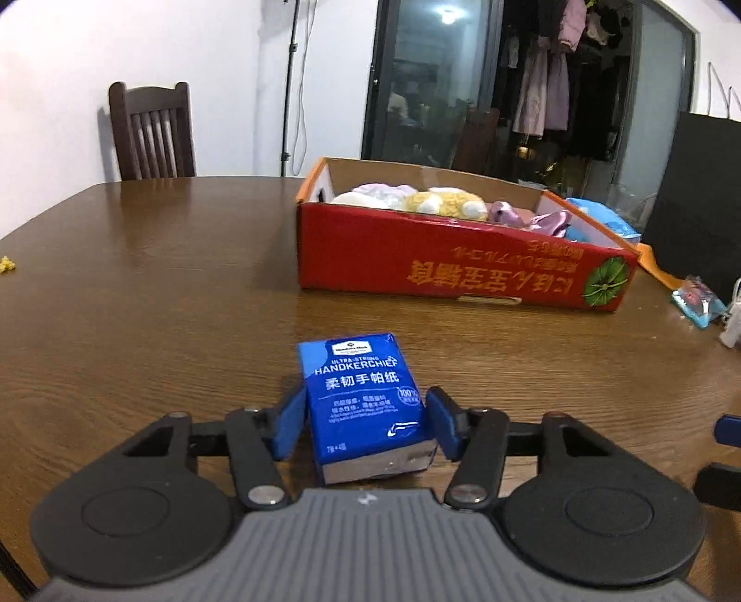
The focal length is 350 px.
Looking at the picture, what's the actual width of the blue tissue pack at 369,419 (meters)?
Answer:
0.046 m or so.
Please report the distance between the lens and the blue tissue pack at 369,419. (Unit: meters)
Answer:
Roughly 0.129 m.
